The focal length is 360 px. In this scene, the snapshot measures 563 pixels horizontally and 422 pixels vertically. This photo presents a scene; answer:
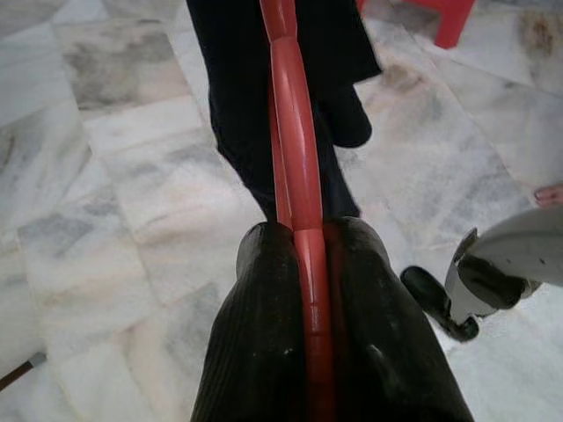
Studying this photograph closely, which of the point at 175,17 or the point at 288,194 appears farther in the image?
the point at 175,17

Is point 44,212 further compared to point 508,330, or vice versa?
point 44,212

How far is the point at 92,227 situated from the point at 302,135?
0.893 metres

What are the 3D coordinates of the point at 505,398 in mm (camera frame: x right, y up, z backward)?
(426, -364, -687)

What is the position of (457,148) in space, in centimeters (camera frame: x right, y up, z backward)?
(43.1, 15.8, -88.6)

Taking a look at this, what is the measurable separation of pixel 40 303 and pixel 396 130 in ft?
3.127

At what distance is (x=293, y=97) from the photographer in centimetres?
9.7

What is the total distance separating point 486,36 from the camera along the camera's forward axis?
99.4cm

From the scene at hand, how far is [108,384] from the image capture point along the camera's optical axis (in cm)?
75.6

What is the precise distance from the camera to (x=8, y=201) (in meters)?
0.883

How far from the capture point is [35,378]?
765 millimetres

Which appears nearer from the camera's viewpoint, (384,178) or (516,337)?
(516,337)

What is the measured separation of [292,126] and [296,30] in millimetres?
32

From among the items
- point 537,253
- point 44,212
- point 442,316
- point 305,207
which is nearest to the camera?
point 305,207

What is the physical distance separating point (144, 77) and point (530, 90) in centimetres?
103.2

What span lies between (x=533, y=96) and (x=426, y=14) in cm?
37.4

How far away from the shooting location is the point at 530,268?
1.112ft

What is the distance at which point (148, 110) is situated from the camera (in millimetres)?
934

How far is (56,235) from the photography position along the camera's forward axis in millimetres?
851

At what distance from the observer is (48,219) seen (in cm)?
86.3

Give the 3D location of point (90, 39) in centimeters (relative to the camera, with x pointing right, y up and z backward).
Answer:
(-55.8, 49.2, -100.6)

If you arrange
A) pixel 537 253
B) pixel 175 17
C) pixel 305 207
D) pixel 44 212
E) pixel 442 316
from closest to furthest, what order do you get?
pixel 305 207
pixel 537 253
pixel 442 316
pixel 44 212
pixel 175 17

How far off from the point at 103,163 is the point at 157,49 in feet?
1.170
